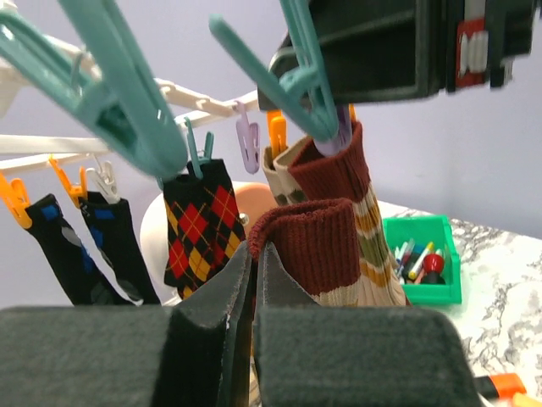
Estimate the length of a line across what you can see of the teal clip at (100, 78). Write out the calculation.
Real size ~ 2.7 cm
Edge pixels: (71, 114), (134, 38)
Apparent size = sqrt((134 - 71)**2 + (114 - 38)**2) = 99 px
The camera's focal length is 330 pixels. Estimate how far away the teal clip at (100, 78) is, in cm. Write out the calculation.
Distance = focal length * real size / apparent size = 330 * 2.7 / 99 = 9.0 cm
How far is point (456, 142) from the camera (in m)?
0.720
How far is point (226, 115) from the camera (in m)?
0.348
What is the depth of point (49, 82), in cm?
8.8
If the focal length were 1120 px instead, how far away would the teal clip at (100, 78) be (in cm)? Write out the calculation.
Distance = focal length * real size / apparent size = 1120 * 2.7 / 99 = 30.5 cm
